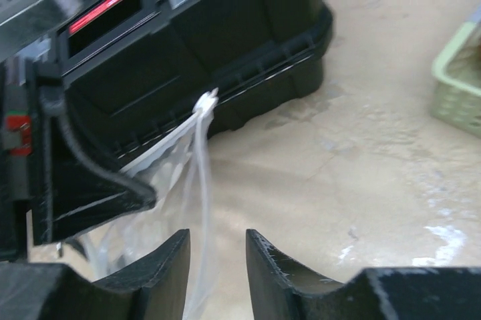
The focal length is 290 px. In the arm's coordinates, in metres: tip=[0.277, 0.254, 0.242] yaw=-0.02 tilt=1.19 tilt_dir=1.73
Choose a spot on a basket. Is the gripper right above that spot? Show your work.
Basket: at (465, 103)
Where the gripper would land: (296, 266)
Error right in the image ≈ 0.187 m
Error up in the image ≈ 0.134 m
Image right, in the arm's axes = (cos(yaw), sin(yaw)) = (cos(-0.02), sin(-0.02)) = (1.000, -0.020)
Image up, in the arm's axes = (-sin(yaw), cos(yaw)) = (0.020, 1.000)
Move = error right * image right + error up * image up = 0.187 * (1.000, -0.020) + 0.134 * (0.020, 1.000) = (0.190, 0.130) m
New position = tip + move = (0.277, 0.254) + (0.190, 0.130) = (0.467, 0.384) m
Distance to move = sqrt(0.190^2 + 0.130^2) = 0.230 m
Lined up (within 0.02 m)? 0.230 >= 0.02, so no
